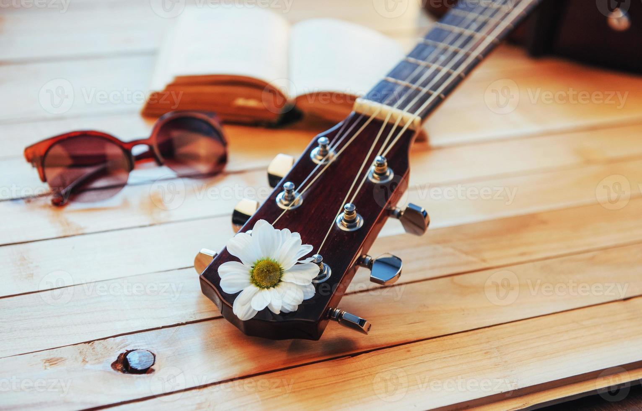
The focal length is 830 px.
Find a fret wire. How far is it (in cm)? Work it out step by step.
Location: (444, 46)
Edge pixels: (419, 39), (470, 53)
Apparent size = √((470 - 419)² + (53 - 39)²) = 53 px
Physical size ≈ 4.3 cm
Depth = focal length · physical size / apparent size = 830 · 4.3 / 53 = 67.3 cm
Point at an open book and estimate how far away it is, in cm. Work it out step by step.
Location: (266, 65)
Edge pixels: (156, 67), (402, 55)
Apparent size = √((402 - 156)² + (67 - 55)²) = 246 px
Physical size ≈ 20.3 cm
Depth = focal length · physical size / apparent size = 830 · 20.3 / 246 = 68.5 cm
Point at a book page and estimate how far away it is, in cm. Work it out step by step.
Location: (225, 45)
Edge pixels: (161, 51), (288, 38)
Apparent size = √((288 - 161)² + (51 - 38)²) = 128 px
Physical size ≈ 10.7 cm
Depth = focal length · physical size / apparent size = 830 · 10.7 / 128 = 69.4 cm
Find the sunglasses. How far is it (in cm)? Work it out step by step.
Location: (117, 159)
Edge pixels: (38, 172), (224, 138)
Apparent size = √((224 - 38)² + (172 - 138)²) = 189 px
Physical size ≈ 14.0 cm
Depth = focal length · physical size / apparent size = 830 · 14.0 / 189 = 61.5 cm
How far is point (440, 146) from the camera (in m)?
0.672
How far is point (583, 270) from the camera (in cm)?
57.3
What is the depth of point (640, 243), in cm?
59.6
